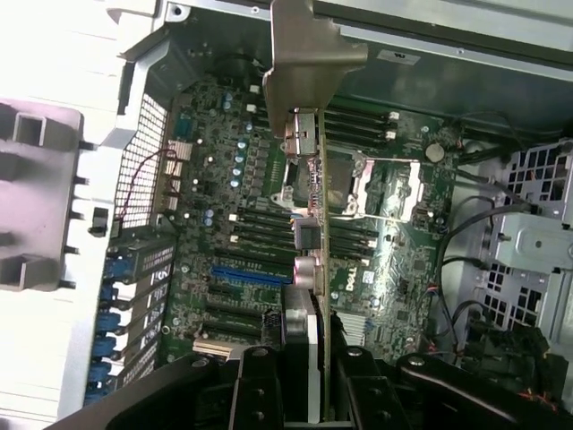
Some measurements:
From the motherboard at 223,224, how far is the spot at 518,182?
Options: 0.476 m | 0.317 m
0.317 m

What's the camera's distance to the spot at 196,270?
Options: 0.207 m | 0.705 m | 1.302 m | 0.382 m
0.382 m

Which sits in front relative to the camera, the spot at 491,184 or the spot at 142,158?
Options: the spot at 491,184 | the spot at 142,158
the spot at 142,158

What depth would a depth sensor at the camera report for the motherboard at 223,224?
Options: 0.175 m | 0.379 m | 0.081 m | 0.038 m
0.379 m

